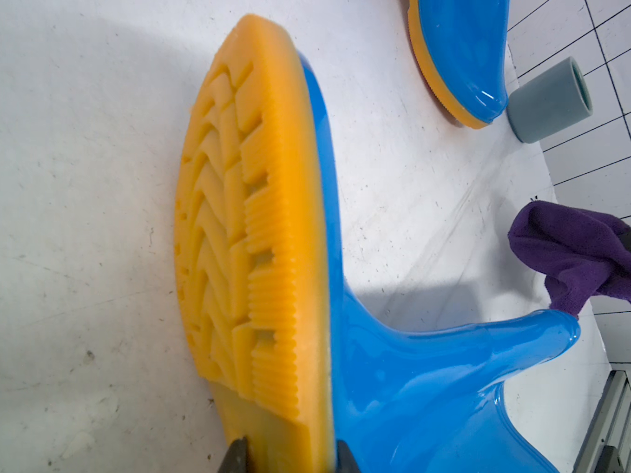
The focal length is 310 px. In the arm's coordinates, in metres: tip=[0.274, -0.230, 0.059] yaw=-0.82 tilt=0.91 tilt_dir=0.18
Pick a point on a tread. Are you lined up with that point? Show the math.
Tread: pixel (231, 229)
Spot straight below the gripper: (215, 429)
Gap right in the image ≈ -0.029 m, ignoring height (the point only appears right of the landing spot because of the viewpoint)
Gap up in the image ≈ 0.053 m
Image right, in the arm's axes = (cos(yaw), sin(yaw)) = (cos(-0.82), sin(-0.82)) = (0.682, -0.731)
Image up, in the arm's axes = (-sin(yaw), cos(yaw)) = (0.731, 0.682)
Move = gap right × image right + gap up × image up = -0.029 × (0.682, -0.731) + 0.053 × (0.731, 0.682) = (0.019, 0.057) m
Goal = tip + move = (0.274, -0.230) + (0.019, 0.057) = (0.293, -0.173) m
Length of the move = √(0.019² + 0.057²) = 0.060 m
Lined up (within 0.02 m)? 0.060 ≥ 0.02, so no
